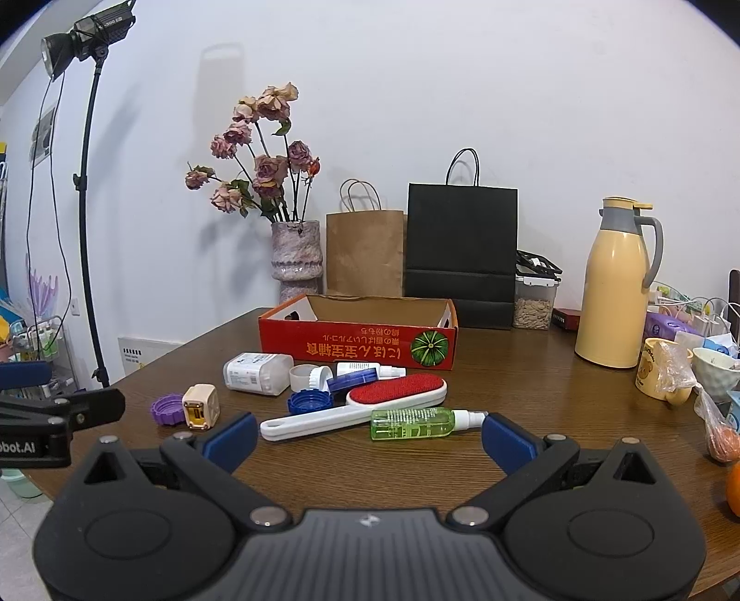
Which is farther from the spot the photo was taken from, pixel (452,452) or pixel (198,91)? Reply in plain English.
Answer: I'd go with pixel (198,91).
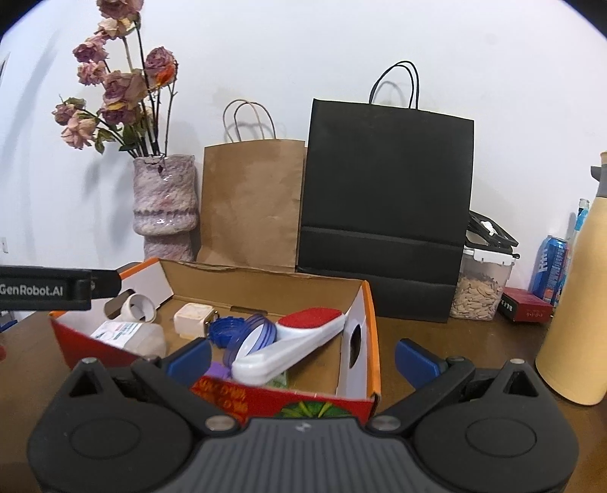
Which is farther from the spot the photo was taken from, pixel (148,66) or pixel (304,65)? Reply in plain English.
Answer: I'd go with pixel (304,65).
